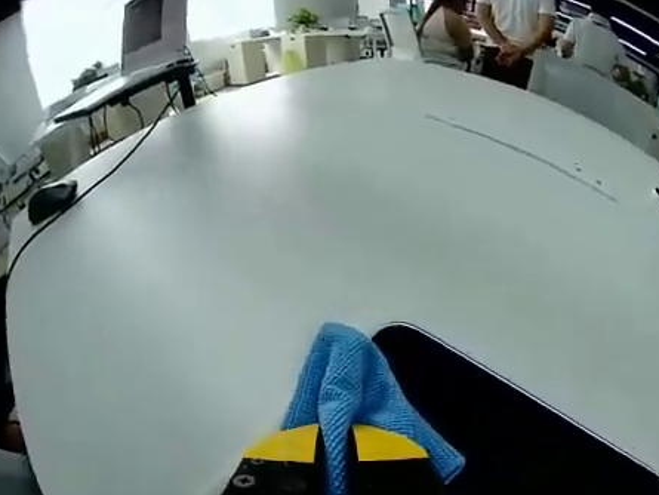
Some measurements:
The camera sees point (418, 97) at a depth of 51.4 cm.
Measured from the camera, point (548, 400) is 11.9 cm away.
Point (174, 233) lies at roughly 23.6 cm from the camera.
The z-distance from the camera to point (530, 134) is 40.7 cm.
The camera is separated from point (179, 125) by 48.1 cm.
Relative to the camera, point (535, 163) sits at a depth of 32.2 cm.
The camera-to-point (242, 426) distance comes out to 12.3 cm.
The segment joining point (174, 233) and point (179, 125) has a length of 35.1 cm.
